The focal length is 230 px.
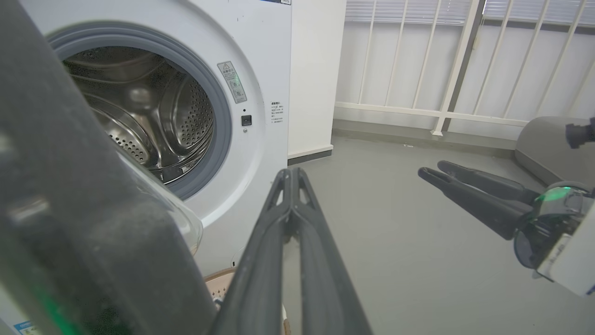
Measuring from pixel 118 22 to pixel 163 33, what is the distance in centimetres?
6.1

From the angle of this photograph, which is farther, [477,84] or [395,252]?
[477,84]

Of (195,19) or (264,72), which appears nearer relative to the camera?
(195,19)

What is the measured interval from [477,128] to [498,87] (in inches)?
11.11

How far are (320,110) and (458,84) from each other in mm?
928

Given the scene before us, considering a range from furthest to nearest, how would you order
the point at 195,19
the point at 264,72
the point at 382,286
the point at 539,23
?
the point at 539,23, the point at 382,286, the point at 264,72, the point at 195,19

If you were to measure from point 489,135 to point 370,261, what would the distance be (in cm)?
139.3

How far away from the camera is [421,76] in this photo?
1500 millimetres

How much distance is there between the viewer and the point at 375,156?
1458mm

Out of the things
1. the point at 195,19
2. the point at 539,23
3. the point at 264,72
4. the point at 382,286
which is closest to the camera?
the point at 195,19

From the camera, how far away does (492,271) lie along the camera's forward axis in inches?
28.32

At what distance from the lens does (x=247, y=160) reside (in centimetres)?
54.1

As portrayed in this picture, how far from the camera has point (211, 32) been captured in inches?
15.64

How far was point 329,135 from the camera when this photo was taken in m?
1.41

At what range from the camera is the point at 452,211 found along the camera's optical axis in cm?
98.9

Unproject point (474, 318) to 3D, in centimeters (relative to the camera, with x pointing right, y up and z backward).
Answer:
(48.3, -42.4, -58.9)

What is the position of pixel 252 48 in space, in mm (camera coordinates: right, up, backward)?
(-82, 212, -427)

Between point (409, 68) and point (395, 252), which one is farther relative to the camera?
point (409, 68)

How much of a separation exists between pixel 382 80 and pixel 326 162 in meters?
0.78

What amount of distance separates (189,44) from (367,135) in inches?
60.30

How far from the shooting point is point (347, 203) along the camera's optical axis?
1.03m

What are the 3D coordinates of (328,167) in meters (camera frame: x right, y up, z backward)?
(0.187, -0.032, -1.317)

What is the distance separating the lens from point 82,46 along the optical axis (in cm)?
32.5
